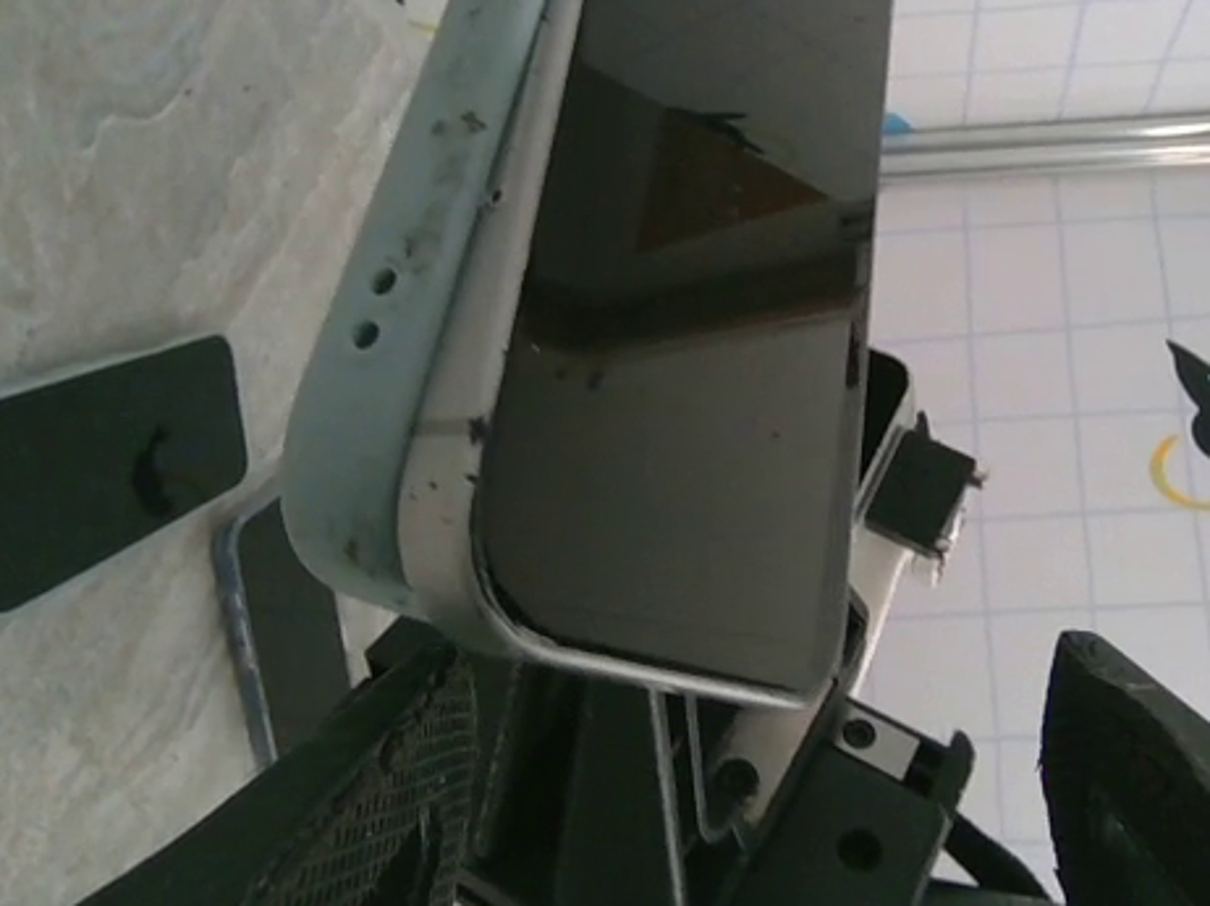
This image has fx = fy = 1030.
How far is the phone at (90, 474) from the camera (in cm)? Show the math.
Actual span: about 7.1 cm
Opposite edges: (65, 369), (110, 555)
Span in the image = sqrt((110 - 65)^2 + (555 - 369)^2) = 191 px
Distance from the camera = focal length * actual span / span in the image = 1030 * 7.1 / 191 = 38.3 cm
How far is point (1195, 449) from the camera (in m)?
0.751
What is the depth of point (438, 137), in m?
0.084
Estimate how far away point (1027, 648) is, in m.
0.721
